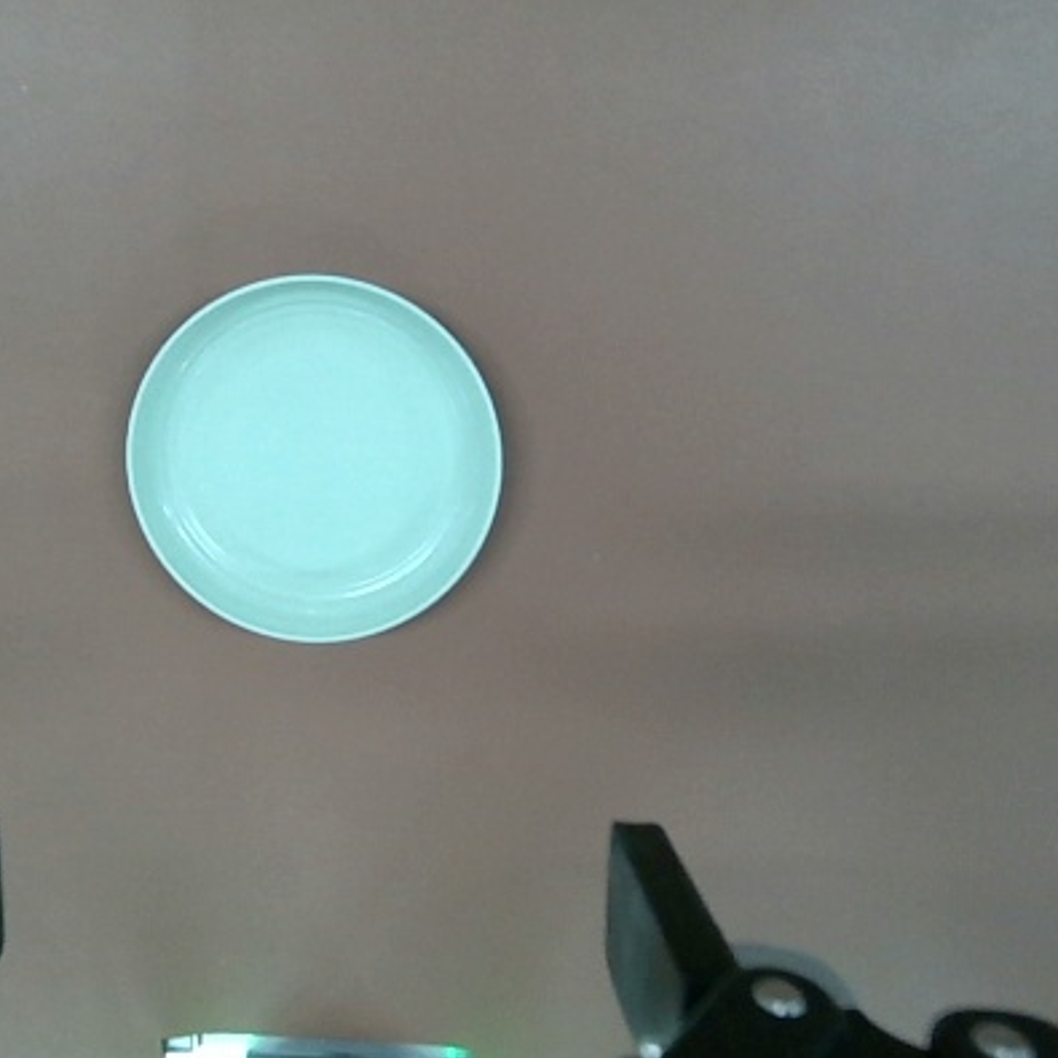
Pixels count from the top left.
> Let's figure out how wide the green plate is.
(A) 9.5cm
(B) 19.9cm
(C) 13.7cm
(B) 19.9cm
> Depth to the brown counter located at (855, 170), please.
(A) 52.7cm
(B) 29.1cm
(A) 52.7cm
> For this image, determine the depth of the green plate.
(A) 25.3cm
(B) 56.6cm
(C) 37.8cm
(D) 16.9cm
(B) 56.6cm
